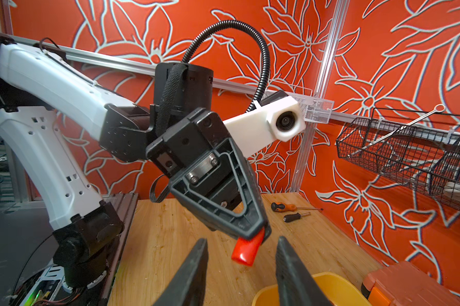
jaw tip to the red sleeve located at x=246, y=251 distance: 0.3 inches.
